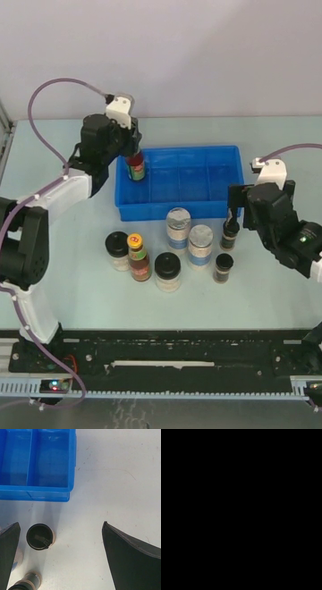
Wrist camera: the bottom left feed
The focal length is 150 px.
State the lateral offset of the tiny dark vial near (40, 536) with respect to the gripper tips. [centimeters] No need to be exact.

3 cm to the left

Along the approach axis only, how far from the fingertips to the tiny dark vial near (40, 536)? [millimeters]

29 mm

